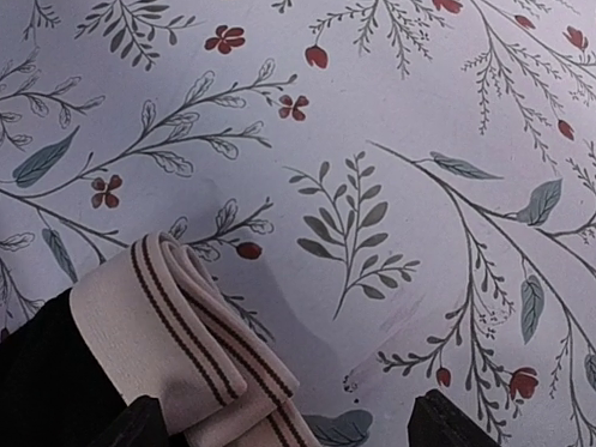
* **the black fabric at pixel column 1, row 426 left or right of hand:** left
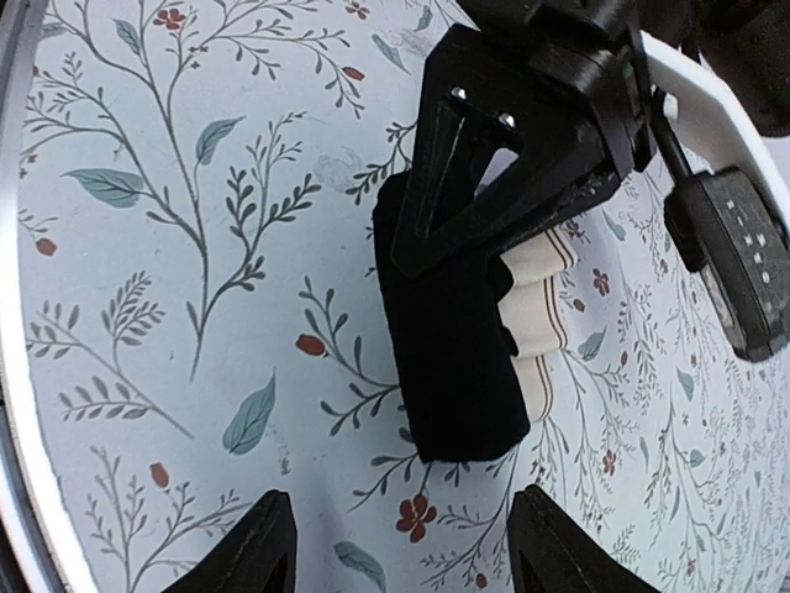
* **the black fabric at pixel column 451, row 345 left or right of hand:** right
